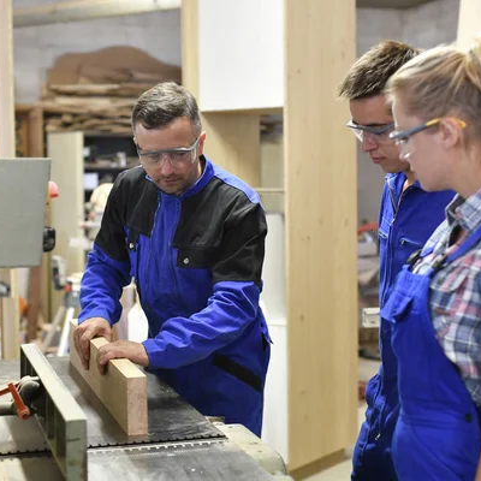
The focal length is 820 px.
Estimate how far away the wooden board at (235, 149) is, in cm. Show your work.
Edges: (247, 112), (248, 183)
Actual size ≈ 33.1 cm
Size in pixels = √((248 − 247)² + (183 − 112)²) = 71 px
Distance from the camera = focal length × actual size ÷ size in pixels = 820 × 33.1 ÷ 71 = 382.3 cm
